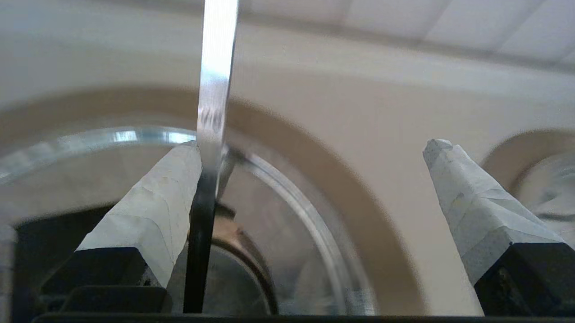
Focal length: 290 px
**Depth reading at pixel [365, 116] in mm?**
231 millimetres

**How far away does pixel [159, 83] sit from the point where this was shot in mm?**
207 millimetres

**Distance of pixel [364, 268] from the lens in mm?**
169 millimetres

**Quick one: depth of pixel [230, 186] in mm?**
180 millimetres

**So is pixel [80, 111] further from the camera than 400 millimetres, would you say?**
no

**Distance of pixel [288, 85] from the lens in mm?**
229 millimetres

**What depth would a depth sensor at the camera report for pixel [242, 97] in mm?**
215 millimetres

